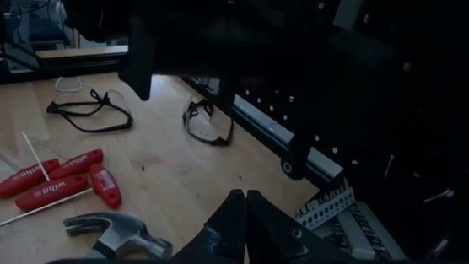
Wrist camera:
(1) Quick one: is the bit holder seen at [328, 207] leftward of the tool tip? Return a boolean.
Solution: false
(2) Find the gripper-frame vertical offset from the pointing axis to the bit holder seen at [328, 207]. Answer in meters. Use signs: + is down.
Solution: 0.090
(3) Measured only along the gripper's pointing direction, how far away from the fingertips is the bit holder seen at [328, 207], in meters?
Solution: 0.141
